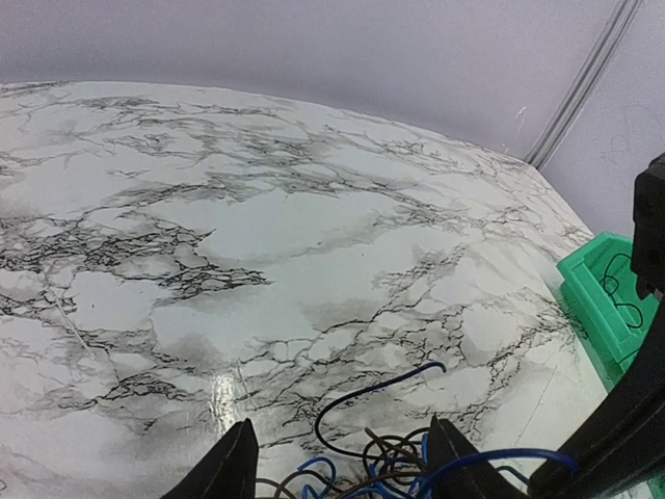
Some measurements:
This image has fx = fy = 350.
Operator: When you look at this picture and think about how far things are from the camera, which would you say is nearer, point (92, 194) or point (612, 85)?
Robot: point (92, 194)
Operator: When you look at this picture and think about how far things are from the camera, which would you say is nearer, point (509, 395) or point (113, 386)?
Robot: point (113, 386)
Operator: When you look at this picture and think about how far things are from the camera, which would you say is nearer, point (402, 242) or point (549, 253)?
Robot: point (402, 242)
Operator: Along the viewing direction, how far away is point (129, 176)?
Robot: 9.6 inches
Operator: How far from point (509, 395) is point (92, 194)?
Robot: 13.3 inches
